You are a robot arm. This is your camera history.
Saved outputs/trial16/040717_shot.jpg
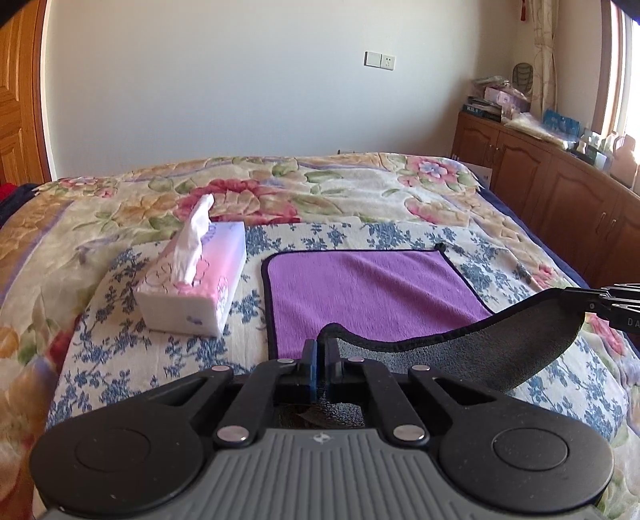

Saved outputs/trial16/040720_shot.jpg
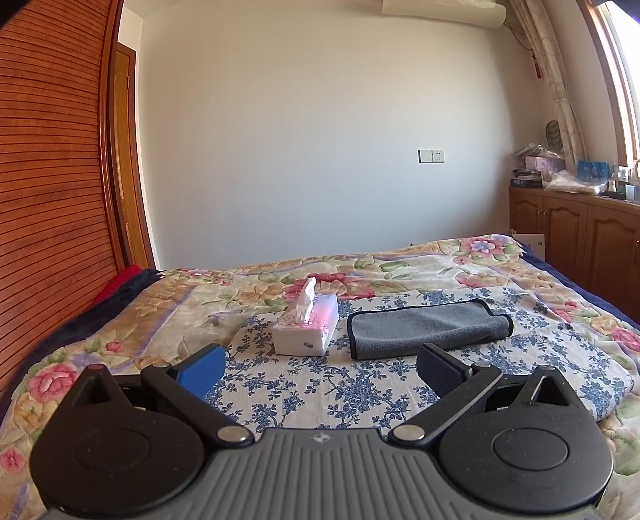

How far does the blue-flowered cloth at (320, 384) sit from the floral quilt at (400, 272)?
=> Roughly 60.3cm.
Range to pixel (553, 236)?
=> Roughly 128.6cm.
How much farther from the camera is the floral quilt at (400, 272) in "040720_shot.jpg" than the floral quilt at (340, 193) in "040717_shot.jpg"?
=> 24.7cm.
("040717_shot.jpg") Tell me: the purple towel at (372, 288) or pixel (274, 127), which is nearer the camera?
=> The purple towel at (372, 288).
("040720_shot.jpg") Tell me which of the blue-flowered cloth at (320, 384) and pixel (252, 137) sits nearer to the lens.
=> The blue-flowered cloth at (320, 384).
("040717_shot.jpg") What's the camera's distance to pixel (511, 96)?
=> Roughly 117.8cm.
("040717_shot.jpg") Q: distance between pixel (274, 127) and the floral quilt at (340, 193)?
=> Roughly 96.7cm.
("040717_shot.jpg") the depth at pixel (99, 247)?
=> Roughly 42.0cm.
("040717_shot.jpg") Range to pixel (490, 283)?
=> Roughly 40.4cm.
